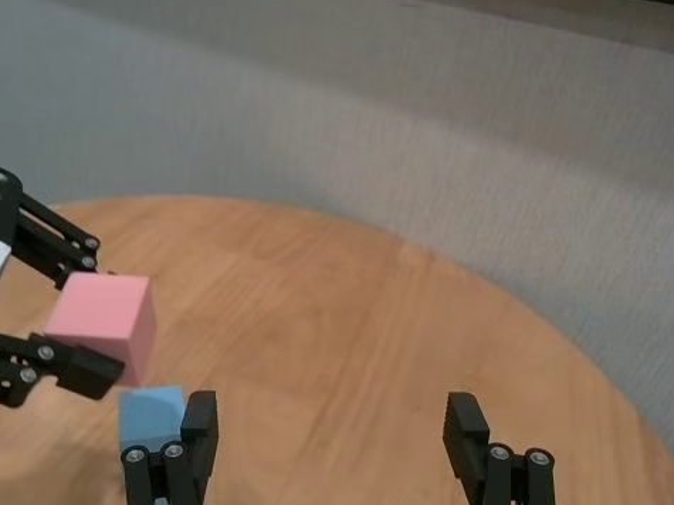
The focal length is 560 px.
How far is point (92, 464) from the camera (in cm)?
29.8
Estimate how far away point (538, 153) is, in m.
0.439
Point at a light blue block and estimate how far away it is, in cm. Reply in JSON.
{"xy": [151, 413], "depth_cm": 25.6}
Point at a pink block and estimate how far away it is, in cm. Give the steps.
Position in the image: (104, 314)
Endpoints: (59, 296), (154, 339)
Size in the image = sqrt((154 - 59)^2 + (339 - 296)^2) = 104 px
True size: about 3.8 cm
Depth = focal length * true size / size in the image = 560 * 3.8 / 104 = 20.5 cm
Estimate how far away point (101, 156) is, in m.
0.790
